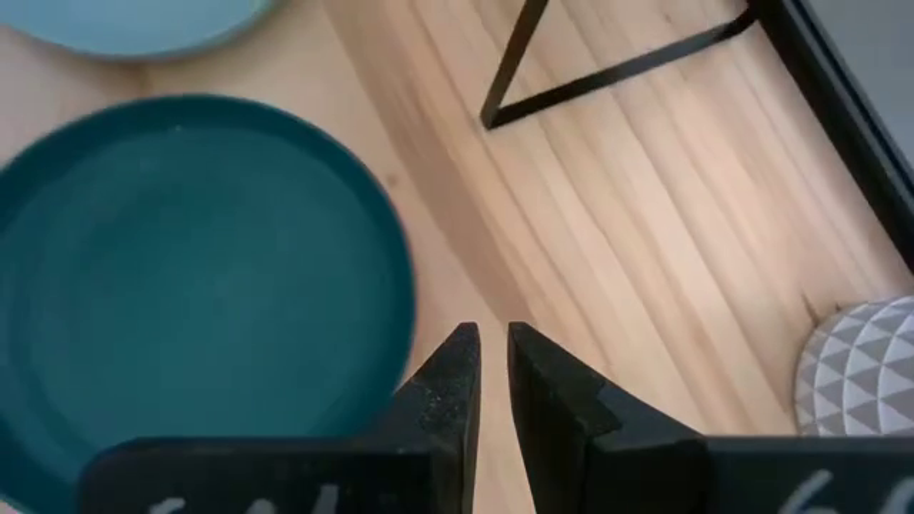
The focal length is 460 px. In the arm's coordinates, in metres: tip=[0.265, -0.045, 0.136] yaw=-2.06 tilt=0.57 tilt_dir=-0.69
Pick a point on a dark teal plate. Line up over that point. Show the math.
Dark teal plate: pixel (207, 297)
Spot straight below the gripper: (440, 347)
Error right in the image ≈ -0.118 m
Error up in the image ≈ 0.024 m
Image right, in the arm's axes = (cos(yaw), sin(yaw)) = (cos(-2.06), sin(-2.06)) = (-0.470, -0.883)
Image up, in the arm's axes = (-sin(yaw), cos(yaw)) = (0.883, -0.470)
Move = error right * image right + error up * image up = -0.118 * (-0.470, -0.883) + 0.024 * (0.883, -0.470) = (0.077, 0.093) m
Target = tip + move = (0.265, -0.045) + (0.077, 0.093) = (0.342, 0.048) m
Length of the move = sqrt(0.077^2 + 0.093^2) = 0.121 m
Lined up already (within 0.02 m)? 0.121 >= 0.02, so no
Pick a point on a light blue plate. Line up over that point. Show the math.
Light blue plate: pixel (116, 29)
Spot straight below the gripper: (440, 347)
Error right in the image ≈ -0.178 m
Error up in the image ≈ 0.169 m
Image right, in the arm's axes = (cos(yaw), sin(yaw)) = (cos(-2.06), sin(-2.06)) = (-0.470, -0.883)
Image up, in the arm's axes = (-sin(yaw), cos(yaw)) = (0.883, -0.470)
Move = error right * image right + error up * image up = -0.178 * (-0.470, -0.883) + 0.169 * (0.883, -0.470) = (0.233, 0.078) m
Target = tip + move = (0.265, -0.045) + (0.233, 0.078) = (0.498, 0.033) m
Length of the move = sqrt(0.233^2 + 0.078^2) = 0.246 m
Lined up already (within 0.02 m)? 0.246 >= 0.02, so no
